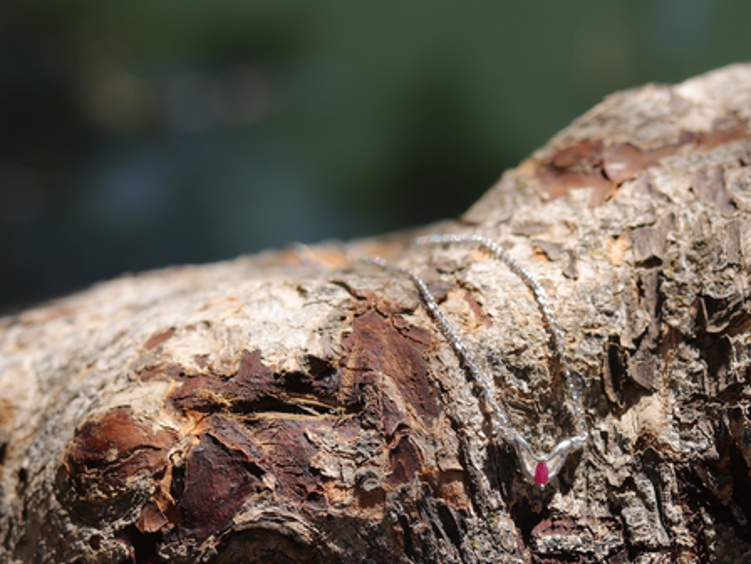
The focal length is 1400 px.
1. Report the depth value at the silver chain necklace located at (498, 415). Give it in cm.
26.3 centimeters from the camera.
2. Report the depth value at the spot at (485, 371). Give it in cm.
26.6 centimeters from the camera.
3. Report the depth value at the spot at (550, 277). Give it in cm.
27.6 centimeters from the camera.
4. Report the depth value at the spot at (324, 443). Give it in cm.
24.9 centimeters from the camera.
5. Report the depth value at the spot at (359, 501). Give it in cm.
24.7 centimeters from the camera.
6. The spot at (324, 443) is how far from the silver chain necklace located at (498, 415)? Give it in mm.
They're about 34 millimeters apart.
